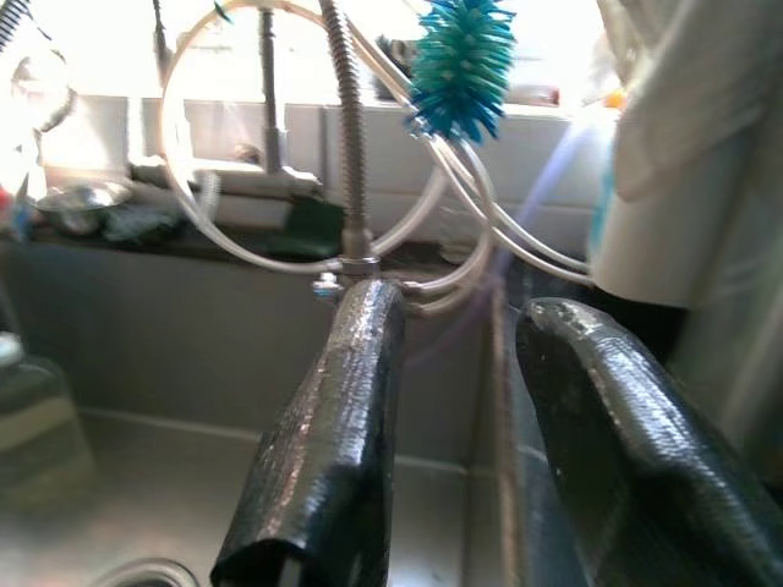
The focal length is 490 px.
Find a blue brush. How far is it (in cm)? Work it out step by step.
Position in the image: (466, 48)
Edges: (415, 59), (507, 75)
Size in the image = sqrt((507 - 415)**2 + (75 - 59)**2) = 93 px
True size ~ 5.3 cm
Depth = focal length * true size / size in the image = 490 * 5.3 / 93 = 27.9 cm
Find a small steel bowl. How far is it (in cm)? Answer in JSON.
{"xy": [75, 208], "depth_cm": 48.4}
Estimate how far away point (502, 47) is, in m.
0.271
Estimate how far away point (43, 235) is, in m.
0.496
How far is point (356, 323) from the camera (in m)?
0.077
